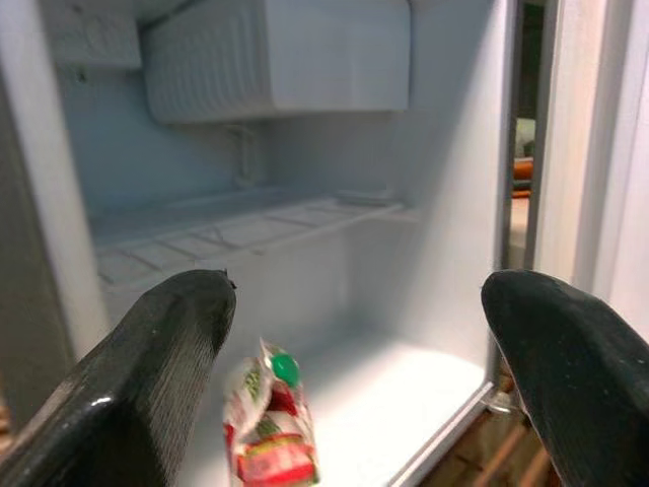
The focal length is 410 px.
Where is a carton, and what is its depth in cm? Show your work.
Position in the image: (270, 426)
Edge pixels: (223, 419), (308, 410)
Span in pixels = sqrt((308 - 223)**2 + (419 - 410)**2) = 85 px
Real span ~ 6.6 cm
Distance = focal length * real span / span in pixels = 410 * 6.6 / 85 = 31.8 cm
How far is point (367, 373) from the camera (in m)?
0.462
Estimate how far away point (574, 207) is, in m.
0.337
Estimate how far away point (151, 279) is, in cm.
27.9
